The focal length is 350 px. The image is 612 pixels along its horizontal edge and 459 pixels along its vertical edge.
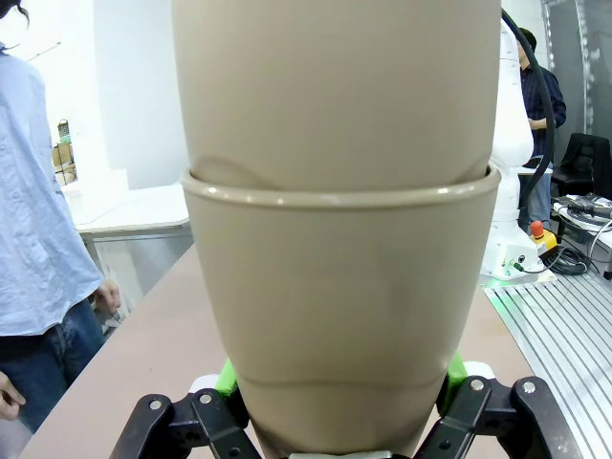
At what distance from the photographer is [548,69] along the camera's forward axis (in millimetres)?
3022

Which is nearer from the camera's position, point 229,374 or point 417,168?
point 417,168

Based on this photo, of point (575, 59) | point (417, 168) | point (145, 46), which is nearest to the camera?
point (417, 168)

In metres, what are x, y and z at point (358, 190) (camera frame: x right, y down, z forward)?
(0.008, -0.007, 0.056)

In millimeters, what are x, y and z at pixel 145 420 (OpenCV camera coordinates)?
(-45, 51, 80)

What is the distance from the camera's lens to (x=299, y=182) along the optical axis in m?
0.06

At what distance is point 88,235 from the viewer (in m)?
1.14

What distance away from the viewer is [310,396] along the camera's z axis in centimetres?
7.6

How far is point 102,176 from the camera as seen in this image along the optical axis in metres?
1.31

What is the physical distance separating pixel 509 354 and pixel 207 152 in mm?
450

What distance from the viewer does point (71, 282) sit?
0.61 meters

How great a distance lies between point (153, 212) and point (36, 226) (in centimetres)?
68.6

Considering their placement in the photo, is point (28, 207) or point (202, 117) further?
point (28, 207)

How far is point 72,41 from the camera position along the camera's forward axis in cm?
147.5

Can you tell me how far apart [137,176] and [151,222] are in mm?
1200

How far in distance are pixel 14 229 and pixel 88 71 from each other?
160.4 centimetres

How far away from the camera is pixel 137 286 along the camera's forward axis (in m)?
2.05

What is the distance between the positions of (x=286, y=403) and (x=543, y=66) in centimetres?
450.9

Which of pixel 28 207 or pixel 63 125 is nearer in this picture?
pixel 28 207

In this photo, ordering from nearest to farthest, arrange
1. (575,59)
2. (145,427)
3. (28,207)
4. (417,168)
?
(417,168)
(145,427)
(28,207)
(575,59)

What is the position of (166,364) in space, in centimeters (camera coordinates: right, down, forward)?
(-18.9, 17.5, 42.2)

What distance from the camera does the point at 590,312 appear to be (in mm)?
595

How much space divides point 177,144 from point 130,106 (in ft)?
2.17
